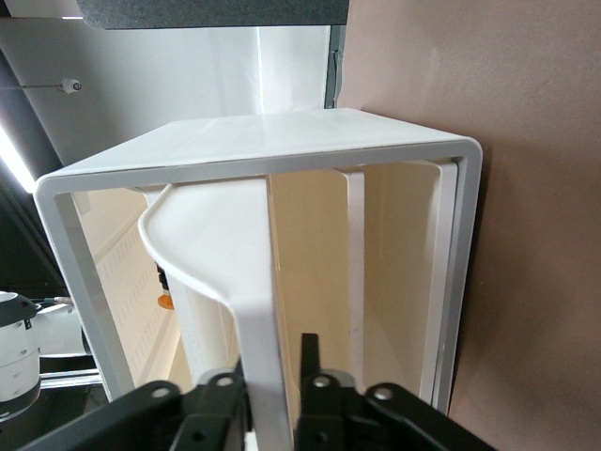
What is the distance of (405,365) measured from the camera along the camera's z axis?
0.372m

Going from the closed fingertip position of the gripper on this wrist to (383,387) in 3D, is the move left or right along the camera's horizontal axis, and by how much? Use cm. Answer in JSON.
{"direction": "right", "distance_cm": 3.5}

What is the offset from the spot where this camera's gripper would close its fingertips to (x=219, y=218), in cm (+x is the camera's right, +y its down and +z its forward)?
(-3.2, -6.8, 1.7)

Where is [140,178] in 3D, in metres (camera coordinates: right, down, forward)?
(-0.102, -0.032, 0.226)

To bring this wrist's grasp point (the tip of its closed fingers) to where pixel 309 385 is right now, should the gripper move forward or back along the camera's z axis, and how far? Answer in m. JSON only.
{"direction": "back", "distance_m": 0.047}

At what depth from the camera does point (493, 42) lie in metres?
0.240

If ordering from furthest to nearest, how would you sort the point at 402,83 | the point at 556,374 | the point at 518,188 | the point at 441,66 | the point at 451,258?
1. the point at 402,83
2. the point at 441,66
3. the point at 451,258
4. the point at 518,188
5. the point at 556,374

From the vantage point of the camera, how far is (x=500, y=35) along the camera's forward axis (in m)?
0.233

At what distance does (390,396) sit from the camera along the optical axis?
10.8 cm

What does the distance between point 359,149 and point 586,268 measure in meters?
0.137

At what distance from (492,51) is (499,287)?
0.525ft

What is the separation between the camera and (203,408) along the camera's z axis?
10.4cm

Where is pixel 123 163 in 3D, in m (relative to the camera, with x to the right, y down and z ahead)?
(-0.118, -0.044, 0.238)

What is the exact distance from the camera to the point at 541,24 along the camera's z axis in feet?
0.653

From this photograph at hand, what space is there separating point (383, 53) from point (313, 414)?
44.9 cm

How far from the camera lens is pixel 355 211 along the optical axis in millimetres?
257

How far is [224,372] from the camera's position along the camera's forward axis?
125 millimetres

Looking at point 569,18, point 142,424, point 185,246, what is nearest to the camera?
point 142,424

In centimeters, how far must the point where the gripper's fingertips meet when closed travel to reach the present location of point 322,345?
22.3

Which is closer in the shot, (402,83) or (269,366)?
(269,366)

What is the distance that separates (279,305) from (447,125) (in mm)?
252

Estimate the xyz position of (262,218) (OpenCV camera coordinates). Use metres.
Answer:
(-0.020, -0.005, 0.178)

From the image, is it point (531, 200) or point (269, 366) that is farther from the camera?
point (531, 200)

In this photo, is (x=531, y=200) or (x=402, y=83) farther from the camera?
(x=402, y=83)

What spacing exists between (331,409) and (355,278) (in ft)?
0.582

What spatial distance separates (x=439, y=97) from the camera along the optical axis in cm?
31.8

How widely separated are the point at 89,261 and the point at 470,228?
279mm
